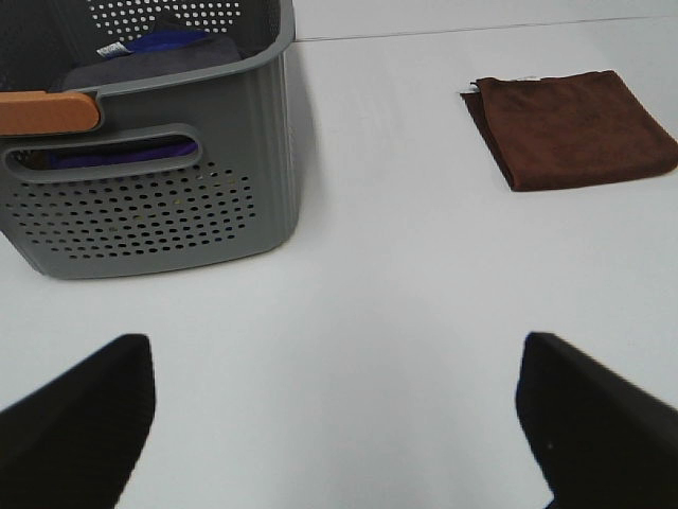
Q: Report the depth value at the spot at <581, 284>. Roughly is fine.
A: roughly 43 cm
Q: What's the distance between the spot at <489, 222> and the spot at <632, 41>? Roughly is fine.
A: roughly 37 cm
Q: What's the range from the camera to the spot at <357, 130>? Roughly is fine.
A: roughly 56 cm
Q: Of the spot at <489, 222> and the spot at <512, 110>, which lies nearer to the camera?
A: the spot at <489, 222>
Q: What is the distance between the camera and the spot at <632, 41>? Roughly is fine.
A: roughly 66 cm
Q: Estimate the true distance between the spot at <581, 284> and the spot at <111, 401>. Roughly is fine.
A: roughly 41 cm
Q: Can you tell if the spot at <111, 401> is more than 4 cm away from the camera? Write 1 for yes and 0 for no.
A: 1
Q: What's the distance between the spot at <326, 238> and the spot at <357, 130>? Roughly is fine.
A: roughly 15 cm
